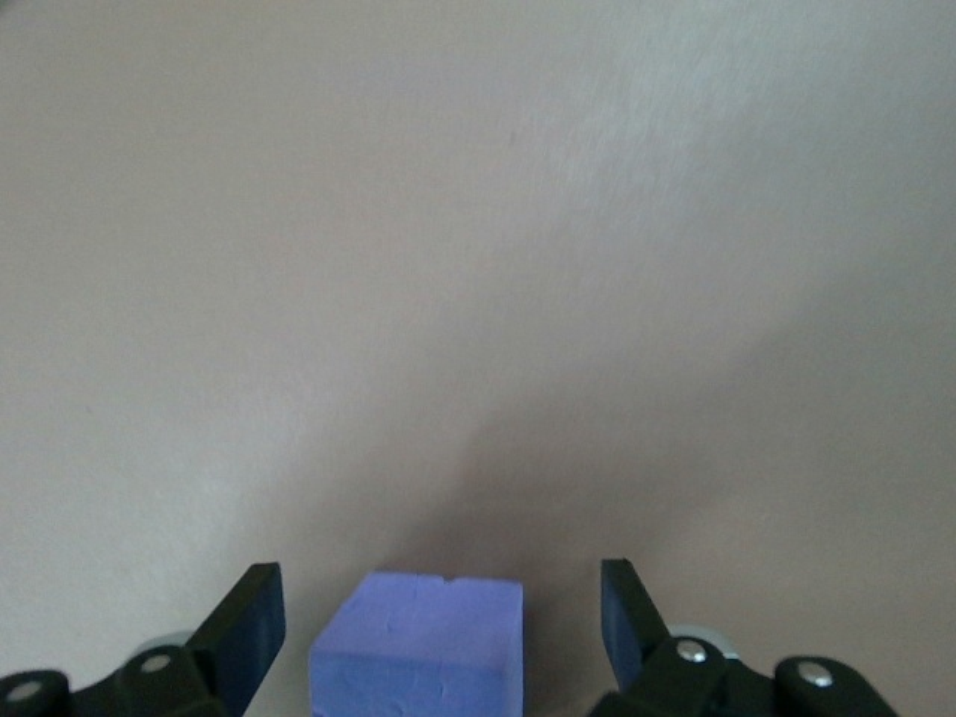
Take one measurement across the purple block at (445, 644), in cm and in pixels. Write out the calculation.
True size: about 6.4 cm
Edge pixels: (314, 644), (522, 644)
Size in the image = 522 - 314 = 208 px
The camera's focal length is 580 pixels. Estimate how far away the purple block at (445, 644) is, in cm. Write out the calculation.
Depth = focal length * true size / size in the image = 580 * 6.4 / 208 = 17.8 cm
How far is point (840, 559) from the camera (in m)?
0.204
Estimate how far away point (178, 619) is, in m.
0.241
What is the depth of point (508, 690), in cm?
16.5
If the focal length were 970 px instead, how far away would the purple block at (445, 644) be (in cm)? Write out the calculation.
Depth = focal length * true size / size in the image = 970 * 6.4 / 208 = 29.8 cm
